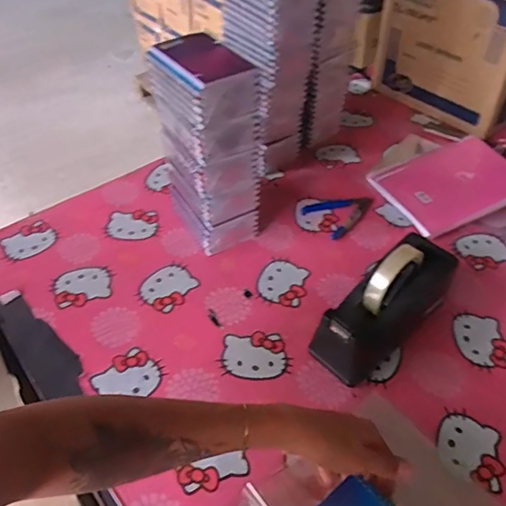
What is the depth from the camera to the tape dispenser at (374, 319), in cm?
64.3
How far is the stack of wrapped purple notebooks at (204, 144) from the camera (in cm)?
75.1
